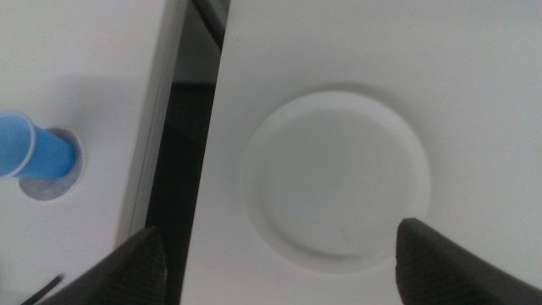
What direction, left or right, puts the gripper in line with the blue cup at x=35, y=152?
left
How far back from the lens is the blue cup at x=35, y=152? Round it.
~15 inches
